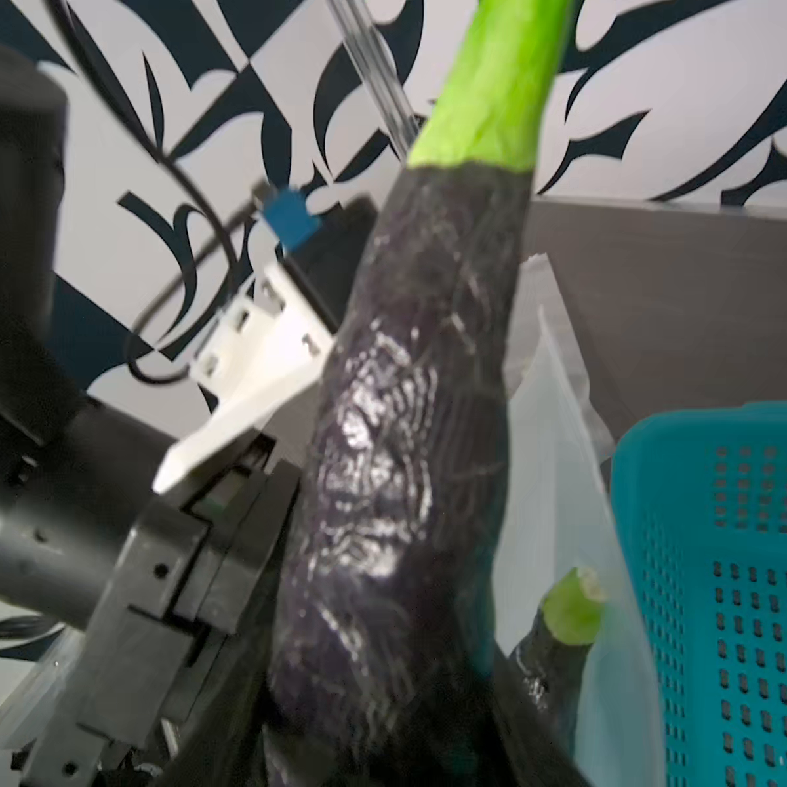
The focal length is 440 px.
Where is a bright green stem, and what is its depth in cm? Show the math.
Pixel: (483, 126)
Opposite edges: (450, 73), (547, 96)
Apparent size = √((547 − 450)² + (96 − 73)²) = 100 px
Real size ≈ 1.5 cm
Depth = focal length × real size ÷ apparent size = 440 × 1.5 ÷ 100 = 6.6 cm
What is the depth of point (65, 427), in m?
0.121
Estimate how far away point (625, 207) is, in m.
0.498
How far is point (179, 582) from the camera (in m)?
0.094
